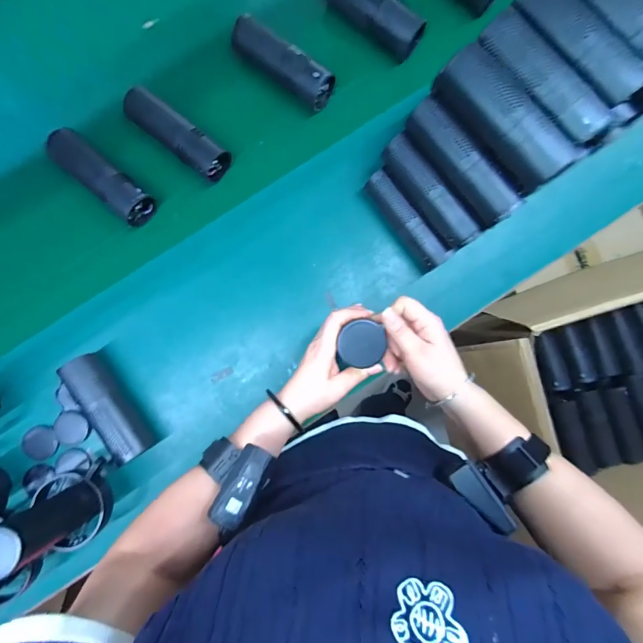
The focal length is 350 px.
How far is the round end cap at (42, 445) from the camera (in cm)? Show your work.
Edge pixels: (21, 443), (58, 443)
Physical size ≈ 5.7 cm
Apparent size = 58 − 21 = 37 px
Distance from the camera = focal length × physical size / apparent size = 350 × 5.7 / 37 = 53.9 cm
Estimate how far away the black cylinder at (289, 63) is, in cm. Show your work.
Edge pixels: (234, 24), (330, 97)
Physical size ≈ 18.2 cm
Apparent size = √((330 − 234)² + (97 − 24)²) = 121 px
Distance from the camera = focal length × physical size / apparent size = 350 × 18.2 / 121 = 52.6 cm
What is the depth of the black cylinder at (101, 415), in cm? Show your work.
Edge pixels: (75, 358), (140, 454)
Physical size ≈ 16.8 cm
Apparent size = √((140 − 75)² + (454 − 358)²) = 116 px
Distance from the camera = focal length × physical size / apparent size = 350 × 16.8 / 116 = 50.7 cm
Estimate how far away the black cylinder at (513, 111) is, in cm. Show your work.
Edge pixels: (448, 63), (557, 175)
Physical size ≈ 17.0 cm
Apparent size = √((557 − 448)² + (175 − 63)²) = 156 px
Distance from the camera = focal length × physical size / apparent size = 350 × 17.0 / 156 = 38.1 cm
